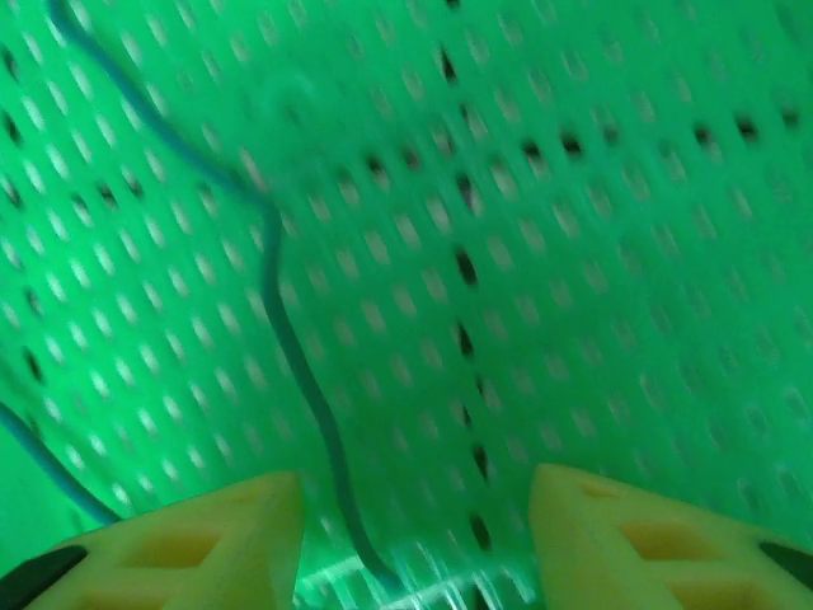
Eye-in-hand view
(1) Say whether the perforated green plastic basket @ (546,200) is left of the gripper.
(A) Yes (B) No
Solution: (B)
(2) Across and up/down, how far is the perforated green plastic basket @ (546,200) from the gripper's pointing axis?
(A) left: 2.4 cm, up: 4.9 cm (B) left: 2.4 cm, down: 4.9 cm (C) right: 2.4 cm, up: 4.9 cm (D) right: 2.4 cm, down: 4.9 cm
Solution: (C)
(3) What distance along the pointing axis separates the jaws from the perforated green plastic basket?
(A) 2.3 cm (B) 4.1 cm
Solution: (A)
